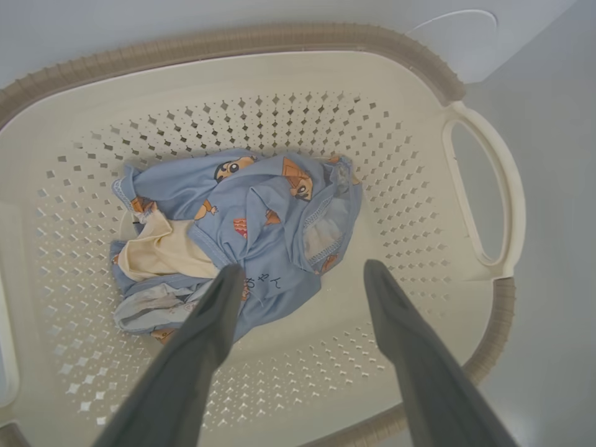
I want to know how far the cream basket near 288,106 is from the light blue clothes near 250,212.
8.7 cm

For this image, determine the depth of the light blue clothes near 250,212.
24.7 cm

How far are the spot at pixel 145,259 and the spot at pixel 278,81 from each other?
17.3 cm

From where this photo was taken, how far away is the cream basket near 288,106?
23.3 cm

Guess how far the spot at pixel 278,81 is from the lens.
20.8 cm

